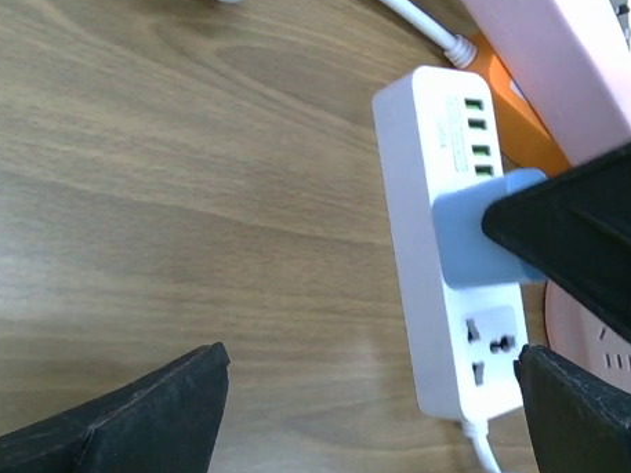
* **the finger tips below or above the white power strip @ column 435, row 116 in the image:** below
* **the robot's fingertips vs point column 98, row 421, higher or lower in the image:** higher
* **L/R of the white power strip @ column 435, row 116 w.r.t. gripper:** right
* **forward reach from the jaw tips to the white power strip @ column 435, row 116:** 4.8 inches
